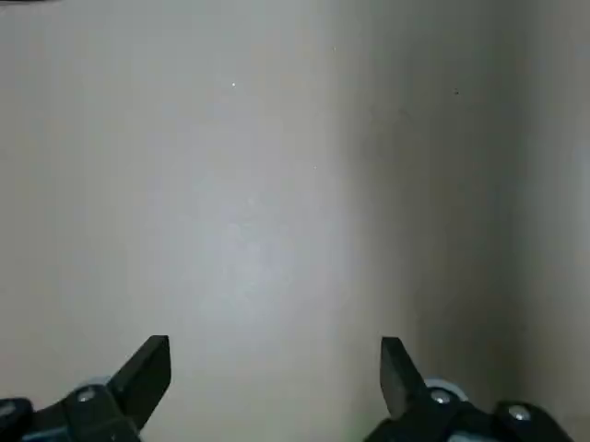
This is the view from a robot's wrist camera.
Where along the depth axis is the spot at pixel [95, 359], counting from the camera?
63.2 cm

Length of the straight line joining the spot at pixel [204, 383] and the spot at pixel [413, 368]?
60.3 cm

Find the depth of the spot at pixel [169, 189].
57.0 cm

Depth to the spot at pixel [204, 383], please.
63.3 cm

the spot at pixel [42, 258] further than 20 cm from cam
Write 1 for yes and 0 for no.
1

